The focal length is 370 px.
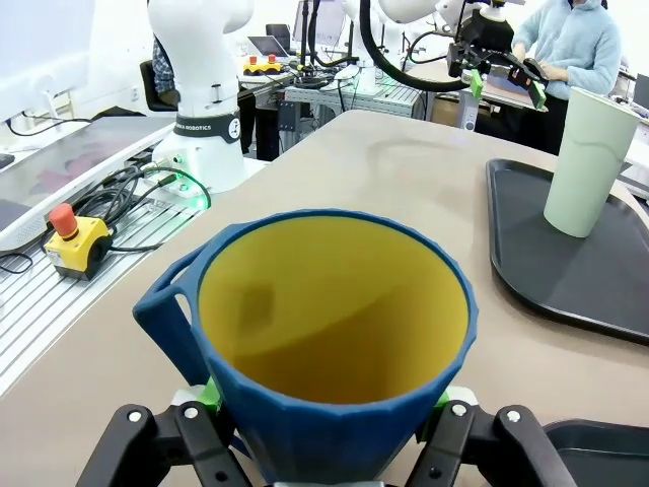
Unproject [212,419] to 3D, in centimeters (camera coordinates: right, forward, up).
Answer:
(-3.1, 9.2, -4.6)

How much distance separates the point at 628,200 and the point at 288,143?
1.49 metres

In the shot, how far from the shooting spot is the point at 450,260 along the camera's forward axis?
10.4 centimetres

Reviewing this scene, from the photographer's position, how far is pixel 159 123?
33.74 inches

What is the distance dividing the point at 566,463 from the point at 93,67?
2926 mm

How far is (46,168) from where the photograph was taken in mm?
634

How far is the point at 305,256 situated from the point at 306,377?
2.41 inches

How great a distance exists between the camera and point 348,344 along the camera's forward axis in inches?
5.63

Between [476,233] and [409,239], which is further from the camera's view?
[476,233]

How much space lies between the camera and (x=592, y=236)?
0.36 metres

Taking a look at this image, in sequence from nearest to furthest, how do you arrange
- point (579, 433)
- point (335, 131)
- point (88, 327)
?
point (579, 433) → point (88, 327) → point (335, 131)

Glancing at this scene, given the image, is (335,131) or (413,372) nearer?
(413,372)

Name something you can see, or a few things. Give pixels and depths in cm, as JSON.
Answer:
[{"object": "yellow emergency-stop box", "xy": [70, 237], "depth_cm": 42.8}, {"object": "mug", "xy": [335, 335], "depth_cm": 14.2}]

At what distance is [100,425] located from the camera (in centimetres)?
16.3

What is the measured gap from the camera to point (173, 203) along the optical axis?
62.4cm

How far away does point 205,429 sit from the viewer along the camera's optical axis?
84 millimetres

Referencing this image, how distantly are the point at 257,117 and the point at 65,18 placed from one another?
60.00 inches

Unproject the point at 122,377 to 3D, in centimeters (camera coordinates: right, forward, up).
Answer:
(-12.4, 19.1, -7.7)
